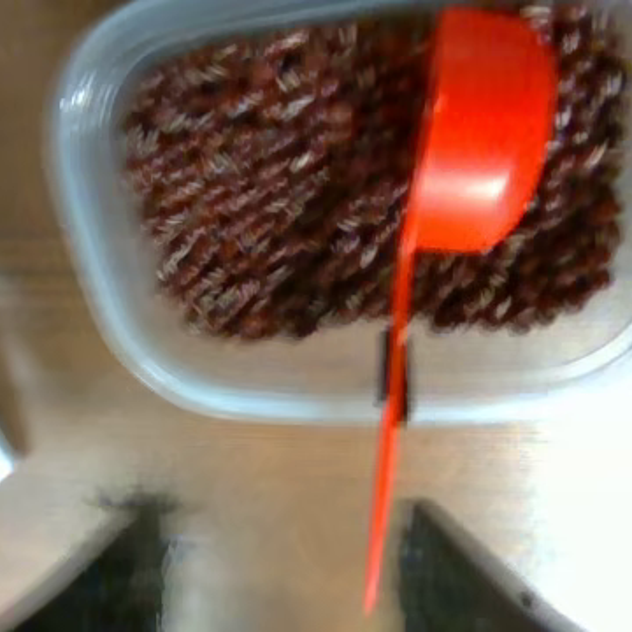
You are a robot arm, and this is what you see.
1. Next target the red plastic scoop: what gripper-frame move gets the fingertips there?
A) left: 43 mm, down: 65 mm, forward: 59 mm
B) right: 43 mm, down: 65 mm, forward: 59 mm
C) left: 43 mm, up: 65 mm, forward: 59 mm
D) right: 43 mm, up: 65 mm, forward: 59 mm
D) right: 43 mm, up: 65 mm, forward: 59 mm
